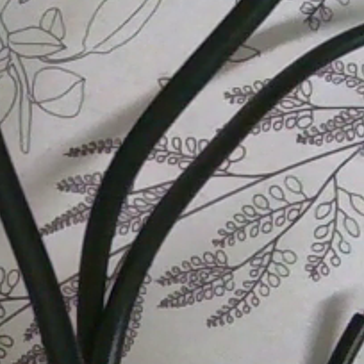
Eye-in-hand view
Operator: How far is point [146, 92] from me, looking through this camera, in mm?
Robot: ~118 millimeters
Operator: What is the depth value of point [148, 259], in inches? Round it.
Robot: ~3 inches
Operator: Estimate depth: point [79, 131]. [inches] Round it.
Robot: ~4 inches
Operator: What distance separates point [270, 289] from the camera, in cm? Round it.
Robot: ~11 centimeters
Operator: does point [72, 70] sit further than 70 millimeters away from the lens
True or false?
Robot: true
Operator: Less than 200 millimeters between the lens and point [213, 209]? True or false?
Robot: true
